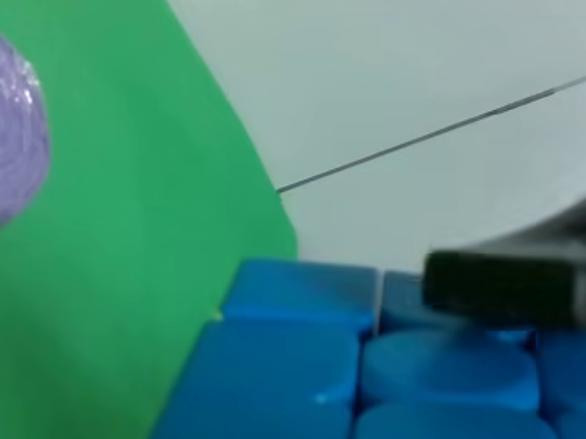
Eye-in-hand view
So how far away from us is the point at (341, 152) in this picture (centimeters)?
72.7
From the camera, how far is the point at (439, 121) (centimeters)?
70.5
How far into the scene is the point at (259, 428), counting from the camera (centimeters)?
8.1
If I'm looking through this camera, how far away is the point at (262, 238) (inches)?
27.5
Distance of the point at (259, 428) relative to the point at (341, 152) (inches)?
25.6
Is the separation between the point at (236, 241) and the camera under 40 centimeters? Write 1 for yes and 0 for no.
0
